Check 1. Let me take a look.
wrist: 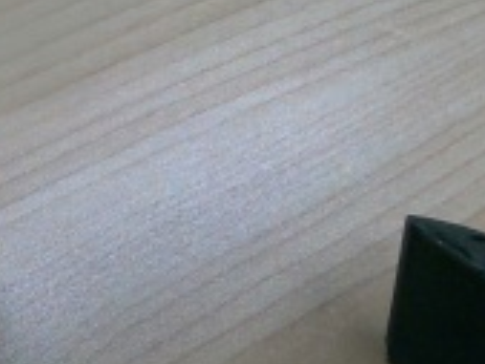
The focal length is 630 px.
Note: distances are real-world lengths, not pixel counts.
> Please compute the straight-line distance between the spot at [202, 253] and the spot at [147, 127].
around 2.9 centimetres
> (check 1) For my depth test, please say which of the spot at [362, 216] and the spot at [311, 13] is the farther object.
the spot at [311, 13]
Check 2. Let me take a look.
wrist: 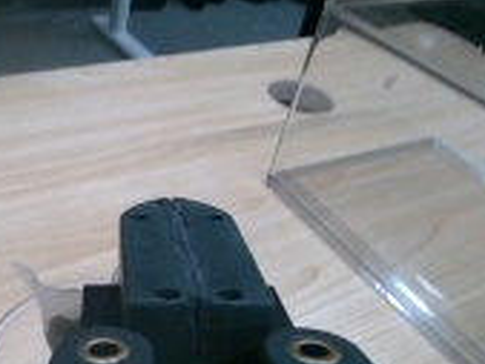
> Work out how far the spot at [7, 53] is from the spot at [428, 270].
around 164.7 centimetres
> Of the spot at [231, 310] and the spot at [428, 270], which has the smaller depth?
the spot at [231, 310]
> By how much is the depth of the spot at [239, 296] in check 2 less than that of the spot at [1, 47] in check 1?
4.3 centimetres
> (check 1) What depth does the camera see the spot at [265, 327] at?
around 10.6 centimetres
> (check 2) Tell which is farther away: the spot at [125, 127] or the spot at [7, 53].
the spot at [7, 53]
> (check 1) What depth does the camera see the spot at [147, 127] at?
around 12.4 centimetres
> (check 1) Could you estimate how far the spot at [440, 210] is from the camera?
around 12.5 centimetres
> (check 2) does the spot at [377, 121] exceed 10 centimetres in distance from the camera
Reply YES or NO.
YES
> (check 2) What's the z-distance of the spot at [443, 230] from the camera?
around 29.5 centimetres
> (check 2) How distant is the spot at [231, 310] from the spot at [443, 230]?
around 23.0 centimetres
